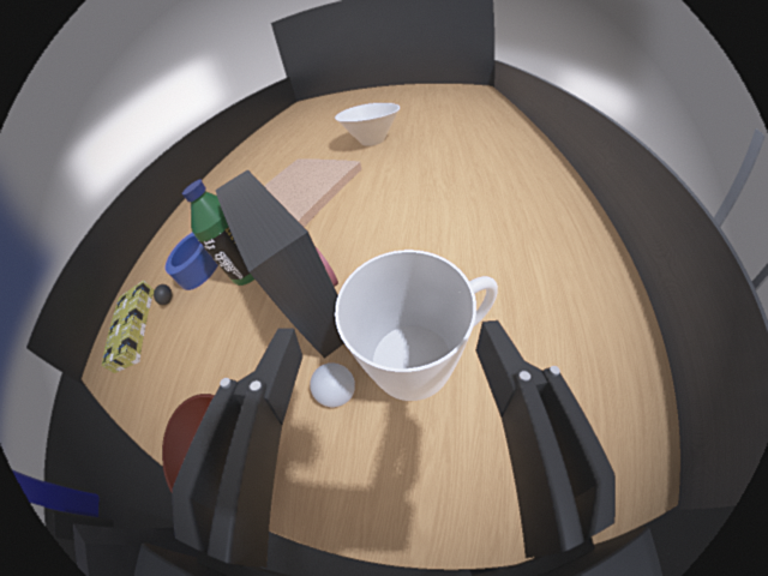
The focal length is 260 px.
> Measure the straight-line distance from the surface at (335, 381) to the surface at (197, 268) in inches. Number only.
13
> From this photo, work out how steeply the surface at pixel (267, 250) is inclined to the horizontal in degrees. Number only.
1
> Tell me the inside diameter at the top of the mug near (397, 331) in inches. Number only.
3
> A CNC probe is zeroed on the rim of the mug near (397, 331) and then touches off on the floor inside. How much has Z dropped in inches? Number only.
4
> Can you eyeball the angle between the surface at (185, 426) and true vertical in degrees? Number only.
29
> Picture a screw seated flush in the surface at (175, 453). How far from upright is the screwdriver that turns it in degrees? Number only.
63
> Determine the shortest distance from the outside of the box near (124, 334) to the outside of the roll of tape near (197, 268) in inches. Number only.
4
